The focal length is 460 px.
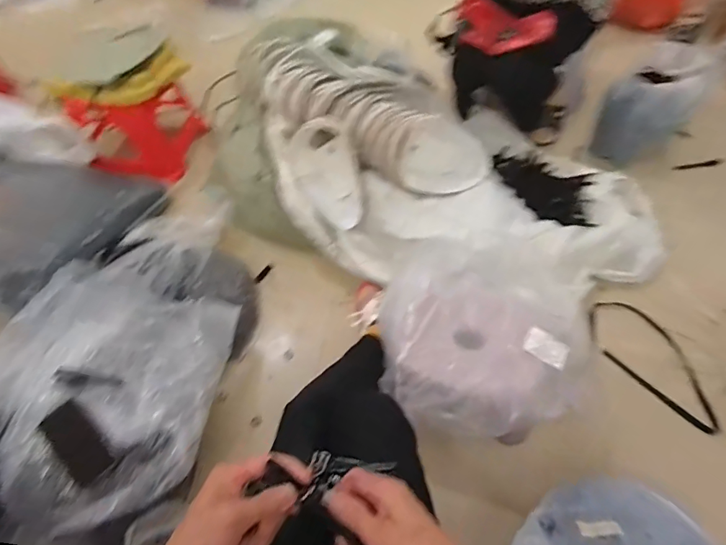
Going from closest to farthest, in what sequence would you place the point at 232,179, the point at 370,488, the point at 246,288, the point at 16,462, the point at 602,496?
the point at 370,488, the point at 602,496, the point at 16,462, the point at 246,288, the point at 232,179

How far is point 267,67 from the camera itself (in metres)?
1.265

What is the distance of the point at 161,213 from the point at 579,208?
110.7 centimetres

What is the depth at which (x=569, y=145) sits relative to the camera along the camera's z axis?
144.5cm

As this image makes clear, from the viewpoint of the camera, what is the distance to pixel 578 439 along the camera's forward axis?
102.8 centimetres

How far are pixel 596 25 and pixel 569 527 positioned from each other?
3.822 ft

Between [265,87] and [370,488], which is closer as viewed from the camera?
[370,488]

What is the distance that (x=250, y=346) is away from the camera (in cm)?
109.8

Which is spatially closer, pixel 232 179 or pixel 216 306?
pixel 216 306

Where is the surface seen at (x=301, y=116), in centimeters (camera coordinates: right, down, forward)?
(-14.9, -38.1, 113.2)

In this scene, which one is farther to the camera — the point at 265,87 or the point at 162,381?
the point at 265,87

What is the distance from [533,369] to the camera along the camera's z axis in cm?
80.5

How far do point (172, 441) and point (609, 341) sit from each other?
0.932 m

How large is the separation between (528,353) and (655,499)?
0.278m

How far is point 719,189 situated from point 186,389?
138.9 centimetres

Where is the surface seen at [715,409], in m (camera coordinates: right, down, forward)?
(0.707, 0.276, 0.930)

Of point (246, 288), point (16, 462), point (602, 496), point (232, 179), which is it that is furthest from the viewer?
point (232, 179)

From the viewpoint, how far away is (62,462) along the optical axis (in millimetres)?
783

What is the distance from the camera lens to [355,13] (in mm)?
2290

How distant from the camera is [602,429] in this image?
1019 mm

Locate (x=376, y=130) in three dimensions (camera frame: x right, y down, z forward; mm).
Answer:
(31, -330, 1078)

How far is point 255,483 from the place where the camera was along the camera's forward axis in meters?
0.403

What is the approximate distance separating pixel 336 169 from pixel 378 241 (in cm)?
19.6
